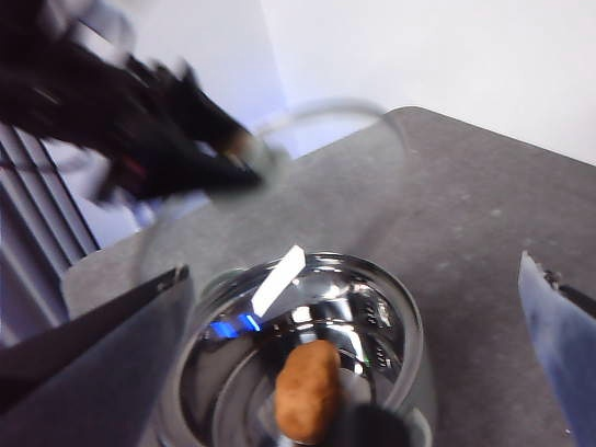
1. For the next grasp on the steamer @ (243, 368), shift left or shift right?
It's left for the steamer @ (243, 368).
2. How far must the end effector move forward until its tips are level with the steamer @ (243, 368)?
30.3 cm.
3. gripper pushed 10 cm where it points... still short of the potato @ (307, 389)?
yes
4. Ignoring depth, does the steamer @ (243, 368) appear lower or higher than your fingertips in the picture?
The steamer @ (243, 368) is lower in the picture.
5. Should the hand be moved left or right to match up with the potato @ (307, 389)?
My answer: left.
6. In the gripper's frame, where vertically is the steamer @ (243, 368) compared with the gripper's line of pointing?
Looks like 30.1 cm down.
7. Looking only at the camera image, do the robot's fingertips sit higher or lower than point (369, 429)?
In the camera image, the robot's fingertips appear higher than point (369, 429).
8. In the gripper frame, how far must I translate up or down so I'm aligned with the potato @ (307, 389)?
Roughly 25.6 cm down.
